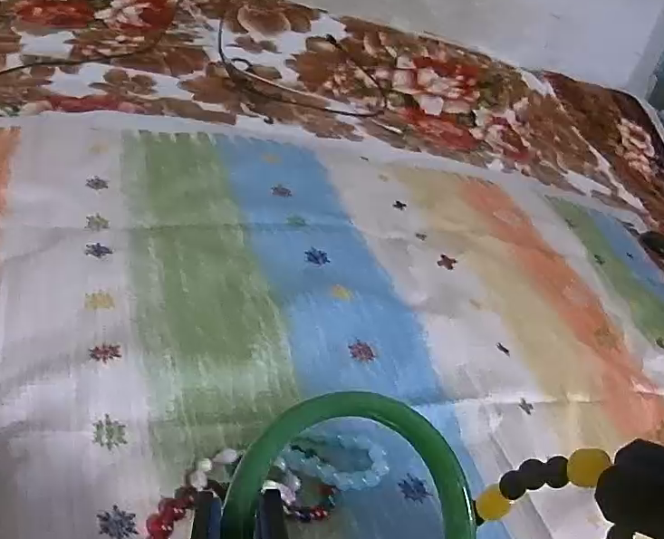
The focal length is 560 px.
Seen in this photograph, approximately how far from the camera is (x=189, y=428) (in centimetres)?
32.3

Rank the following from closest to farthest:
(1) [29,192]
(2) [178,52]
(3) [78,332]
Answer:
(3) [78,332], (1) [29,192], (2) [178,52]

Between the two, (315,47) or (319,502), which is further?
(315,47)

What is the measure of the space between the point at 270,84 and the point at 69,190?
437mm

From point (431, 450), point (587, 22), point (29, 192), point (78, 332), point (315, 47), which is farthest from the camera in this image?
point (587, 22)

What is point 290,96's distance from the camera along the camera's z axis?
0.820 meters

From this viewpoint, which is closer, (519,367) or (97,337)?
(97,337)

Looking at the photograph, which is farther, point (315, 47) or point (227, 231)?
point (315, 47)

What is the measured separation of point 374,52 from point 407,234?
1.647 ft

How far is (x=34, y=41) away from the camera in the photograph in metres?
0.716

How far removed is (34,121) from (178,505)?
1.591 ft

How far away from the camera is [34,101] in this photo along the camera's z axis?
0.601m

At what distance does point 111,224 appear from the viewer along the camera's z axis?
0.456 m

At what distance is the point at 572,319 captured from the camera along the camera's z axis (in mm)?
582

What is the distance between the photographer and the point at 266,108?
2.477ft

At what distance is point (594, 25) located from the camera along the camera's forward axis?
1189 millimetres

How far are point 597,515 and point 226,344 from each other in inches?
12.43

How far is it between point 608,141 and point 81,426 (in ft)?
4.009

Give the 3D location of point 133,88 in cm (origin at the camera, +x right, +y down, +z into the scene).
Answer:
(-25.4, -25.4, 69.3)

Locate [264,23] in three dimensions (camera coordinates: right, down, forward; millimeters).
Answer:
(-102, -442, 920)

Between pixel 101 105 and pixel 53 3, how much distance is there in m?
0.370

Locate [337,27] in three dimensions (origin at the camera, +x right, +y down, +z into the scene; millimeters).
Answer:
(25, -447, 962)

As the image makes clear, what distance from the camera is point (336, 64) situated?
36.07 inches
